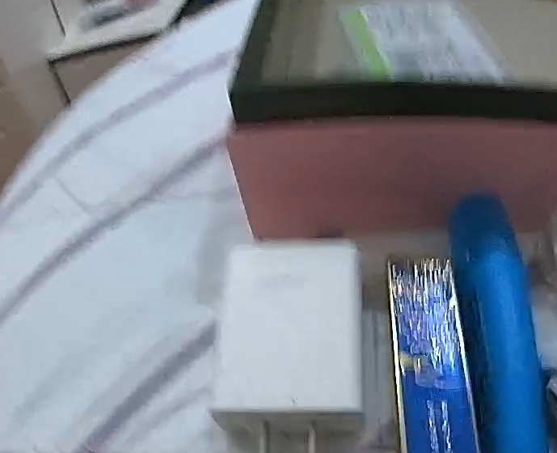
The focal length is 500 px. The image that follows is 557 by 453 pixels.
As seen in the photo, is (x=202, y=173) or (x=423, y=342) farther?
(x=202, y=173)

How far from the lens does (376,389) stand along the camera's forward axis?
126mm

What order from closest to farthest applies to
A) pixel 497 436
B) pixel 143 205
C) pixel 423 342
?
pixel 497 436 → pixel 423 342 → pixel 143 205

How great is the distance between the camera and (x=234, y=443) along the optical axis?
0.122m

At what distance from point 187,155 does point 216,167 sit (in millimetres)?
17

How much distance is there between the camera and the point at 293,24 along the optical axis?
24.5 centimetres

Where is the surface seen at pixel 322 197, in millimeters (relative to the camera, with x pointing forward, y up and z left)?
(154, 9, -13)

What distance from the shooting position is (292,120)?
0.441 ft

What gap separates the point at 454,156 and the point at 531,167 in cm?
2.4

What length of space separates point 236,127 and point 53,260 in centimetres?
9.2

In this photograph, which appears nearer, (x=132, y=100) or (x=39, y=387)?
(x=39, y=387)

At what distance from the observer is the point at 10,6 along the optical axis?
33.49 inches

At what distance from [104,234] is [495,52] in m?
0.160

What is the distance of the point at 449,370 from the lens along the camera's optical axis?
4.50 inches

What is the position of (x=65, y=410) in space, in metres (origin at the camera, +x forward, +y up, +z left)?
(0.136, -0.052, 0.068)

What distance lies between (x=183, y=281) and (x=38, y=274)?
63 mm

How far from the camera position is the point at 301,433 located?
117 mm

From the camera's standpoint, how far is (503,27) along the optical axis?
0.245 meters

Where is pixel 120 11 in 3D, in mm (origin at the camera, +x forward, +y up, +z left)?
(1031, 498, 377)

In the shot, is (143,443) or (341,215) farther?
(341,215)

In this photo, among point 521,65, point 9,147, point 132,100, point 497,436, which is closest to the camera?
point 497,436

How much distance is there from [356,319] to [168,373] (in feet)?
0.189

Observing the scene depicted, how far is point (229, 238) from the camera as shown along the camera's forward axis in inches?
6.67
